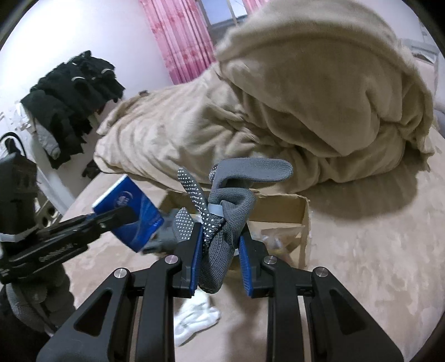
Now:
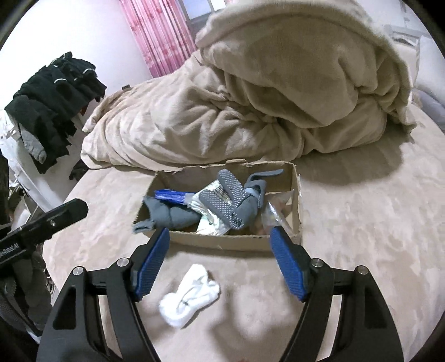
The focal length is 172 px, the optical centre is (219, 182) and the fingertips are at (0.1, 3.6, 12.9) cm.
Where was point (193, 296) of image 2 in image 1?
[192, 320]
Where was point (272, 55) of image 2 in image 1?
[295, 80]
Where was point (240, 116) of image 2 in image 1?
[257, 139]
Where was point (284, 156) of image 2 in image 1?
[299, 183]
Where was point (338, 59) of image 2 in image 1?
[365, 89]
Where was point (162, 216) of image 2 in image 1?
[169, 237]
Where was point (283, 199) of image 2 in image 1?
[292, 234]
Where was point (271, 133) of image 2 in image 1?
[288, 159]
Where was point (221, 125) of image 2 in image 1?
[236, 148]
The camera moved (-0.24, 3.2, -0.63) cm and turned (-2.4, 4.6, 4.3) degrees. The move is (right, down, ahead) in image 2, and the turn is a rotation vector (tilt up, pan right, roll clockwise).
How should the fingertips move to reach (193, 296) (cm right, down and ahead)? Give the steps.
In image 1: (192, 320)
Lens distortion: too large to triangulate
Depth ~ 18.5 cm
Right of the camera ~ -3.4 cm
Down from the camera ~ 14.7 cm
From the fingertips = (right, down, depth) - fingertips = (-3.4, 14.7, 18.5) - (0.1, 3.6, 12.9) = (-3.5, 11.1, 5.6) cm
Between the fingers? no
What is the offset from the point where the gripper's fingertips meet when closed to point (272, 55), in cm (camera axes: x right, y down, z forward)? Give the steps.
In image 1: (295, 80)
Lens distortion: too large to triangulate
Depth ~ 16.7 cm
Right of the camera ~ 6.8 cm
Down from the camera ~ -16.2 cm
From the fingertips = (right, down, depth) - fingertips = (6.8, -16.2, 16.7) - (0.1, 3.6, 12.9) = (6.7, -19.8, 3.8) cm
Between the fingers? no
